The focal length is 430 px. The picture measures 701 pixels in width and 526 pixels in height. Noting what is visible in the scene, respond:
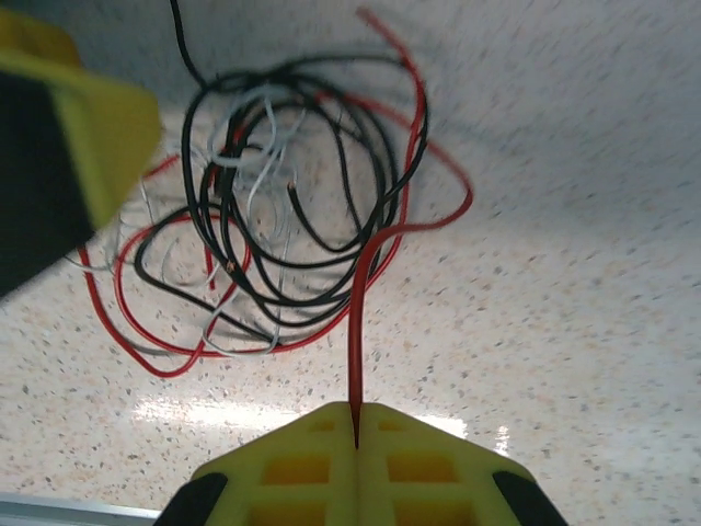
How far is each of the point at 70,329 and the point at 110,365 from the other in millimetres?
30

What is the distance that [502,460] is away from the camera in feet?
0.217

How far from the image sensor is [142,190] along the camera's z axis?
23.0 cm

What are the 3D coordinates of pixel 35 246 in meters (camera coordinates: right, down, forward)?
(-0.070, -0.005, 0.093)

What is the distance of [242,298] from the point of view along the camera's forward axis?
231 millimetres

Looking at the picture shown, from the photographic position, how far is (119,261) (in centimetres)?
23.2

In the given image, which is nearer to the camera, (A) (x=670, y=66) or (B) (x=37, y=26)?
(B) (x=37, y=26)

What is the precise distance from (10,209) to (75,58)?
0.406 feet

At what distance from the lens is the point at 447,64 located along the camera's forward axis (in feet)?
0.709

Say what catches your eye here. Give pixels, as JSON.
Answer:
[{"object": "red cable", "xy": [358, 318]}]

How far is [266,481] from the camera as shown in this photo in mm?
66

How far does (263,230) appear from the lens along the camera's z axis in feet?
0.749

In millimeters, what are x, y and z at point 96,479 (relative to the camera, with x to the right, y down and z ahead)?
(-147, 122, 245)

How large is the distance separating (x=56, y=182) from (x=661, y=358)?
0.865 feet

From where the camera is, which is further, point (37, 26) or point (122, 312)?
point (122, 312)

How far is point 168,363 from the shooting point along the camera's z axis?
0.777 feet

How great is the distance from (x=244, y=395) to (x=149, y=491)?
0.269 ft
